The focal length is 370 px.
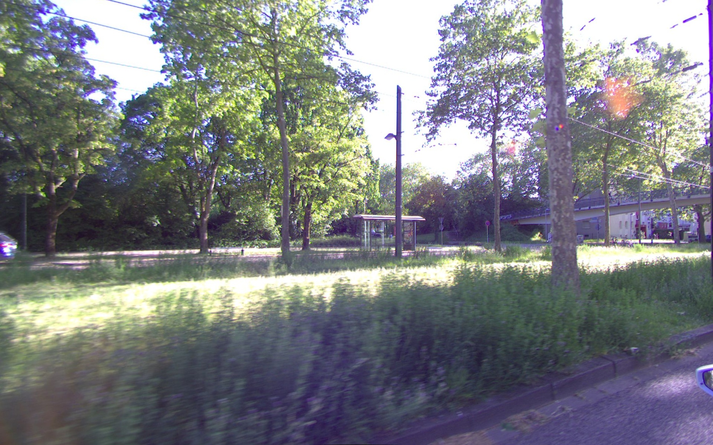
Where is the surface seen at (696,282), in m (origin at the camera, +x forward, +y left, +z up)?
(7.33, -6.77, -1.11)

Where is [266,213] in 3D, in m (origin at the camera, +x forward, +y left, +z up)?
(30.25, 7.70, 0.93)

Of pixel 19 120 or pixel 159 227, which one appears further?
pixel 159 227

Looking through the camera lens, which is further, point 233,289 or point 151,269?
point 151,269

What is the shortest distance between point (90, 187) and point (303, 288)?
2526cm

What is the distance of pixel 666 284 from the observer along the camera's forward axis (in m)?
7.94

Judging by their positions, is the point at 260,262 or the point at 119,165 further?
the point at 119,165

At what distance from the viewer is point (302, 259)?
13.2m

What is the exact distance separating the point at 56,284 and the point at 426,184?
168ft

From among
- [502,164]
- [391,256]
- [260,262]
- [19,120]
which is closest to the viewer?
[260,262]

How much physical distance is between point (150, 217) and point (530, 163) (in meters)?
55.3

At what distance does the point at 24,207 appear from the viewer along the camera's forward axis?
22956mm

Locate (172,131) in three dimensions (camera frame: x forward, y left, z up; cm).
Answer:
(2517, 1286, 618)

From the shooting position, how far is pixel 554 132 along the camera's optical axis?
5.13 metres

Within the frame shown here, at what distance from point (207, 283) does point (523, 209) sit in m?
61.8

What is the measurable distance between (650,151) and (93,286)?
43.3 meters

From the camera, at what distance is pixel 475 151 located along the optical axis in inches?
2720

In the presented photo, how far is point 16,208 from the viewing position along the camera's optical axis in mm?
22562

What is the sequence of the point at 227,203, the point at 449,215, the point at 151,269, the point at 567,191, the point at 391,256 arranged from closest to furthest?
the point at 567,191 < the point at 151,269 < the point at 391,256 < the point at 227,203 < the point at 449,215

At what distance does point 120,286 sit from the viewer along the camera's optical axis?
850 cm

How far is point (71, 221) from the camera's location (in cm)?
2456

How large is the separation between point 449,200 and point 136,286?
43856 millimetres

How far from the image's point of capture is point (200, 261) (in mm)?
12279
